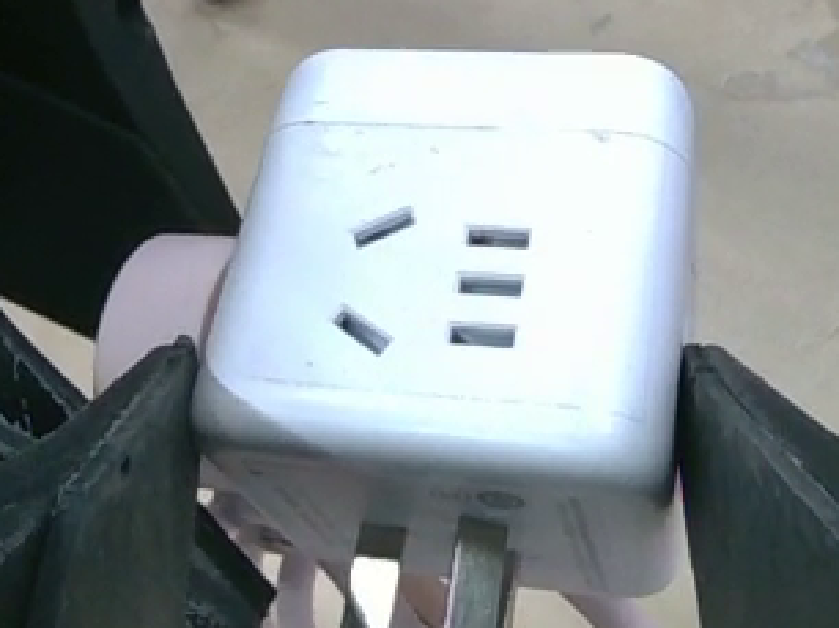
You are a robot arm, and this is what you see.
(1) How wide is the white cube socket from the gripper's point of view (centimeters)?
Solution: 5.5 cm
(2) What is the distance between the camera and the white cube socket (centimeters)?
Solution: 13.6 cm
